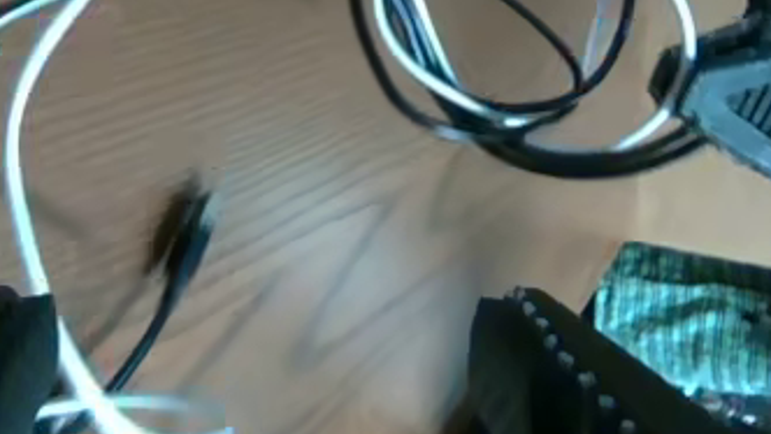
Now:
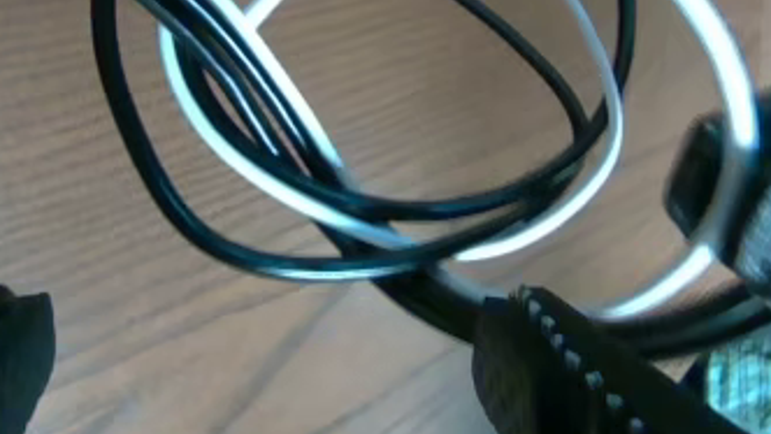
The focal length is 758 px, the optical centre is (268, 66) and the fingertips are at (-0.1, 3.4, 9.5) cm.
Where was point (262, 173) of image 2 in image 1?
[430, 77]
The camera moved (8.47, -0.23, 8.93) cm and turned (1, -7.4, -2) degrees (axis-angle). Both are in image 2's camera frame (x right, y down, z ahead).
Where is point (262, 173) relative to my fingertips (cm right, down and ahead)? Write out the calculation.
Match in image 1: (430, 77)
Lens distortion: small
With the camera's turn undone = (430, 77) rotated by (-1, 7.4, 2) degrees = (535, 99)
Parallax in x = 535 - 262 = 273 px
Pixels from centre = 535 - 268 = 267 px
Depth = (focal length · move right - pixels from centre · move ahead) / parallax = (758 · 8.47 - 267 · 8.93) / 273 = (6420.26 - 2384.31) / 273 = 4035.95 / 273 = 14.8 cm
Right of the camera = (x - centre x) · depth / focal length = (262 - 268) · 14.8 / 758 = -0.1 cm
Down from the camera = (y - centre y) · depth / focal length = (173 - 66) · 14.8 / 758 = 2.1 cm
From the fingertips = (right, down, depth) - fingertips = (-0.1, 2.1, 14.8) - (-0.1, 3.4, 9.5) = (0.0, -1.3, 5.3) cm
Would closing now pinch that exact spot? no
